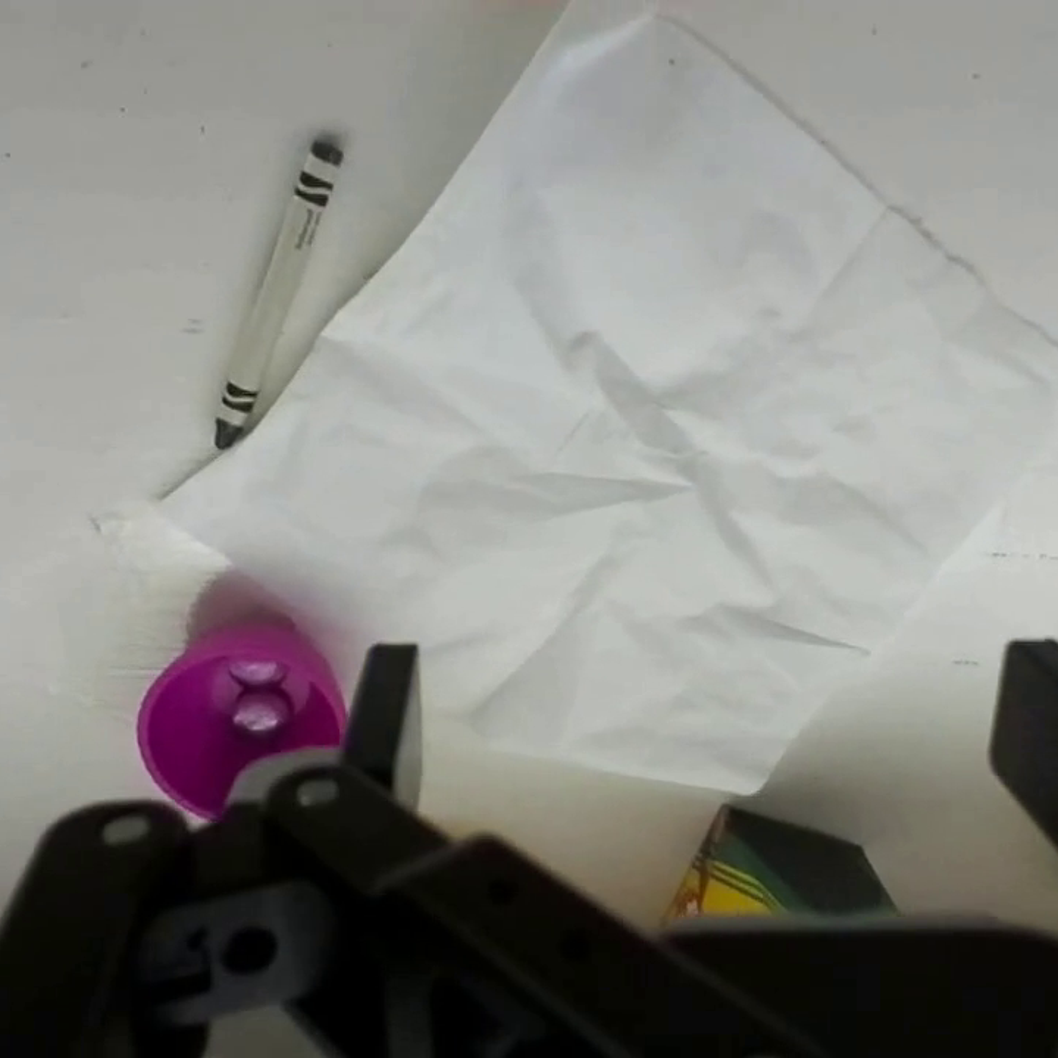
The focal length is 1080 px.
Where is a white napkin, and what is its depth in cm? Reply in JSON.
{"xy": [670, 406], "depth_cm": 31.8}
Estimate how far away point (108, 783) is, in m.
0.35
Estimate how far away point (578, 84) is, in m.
0.28
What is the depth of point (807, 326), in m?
0.31
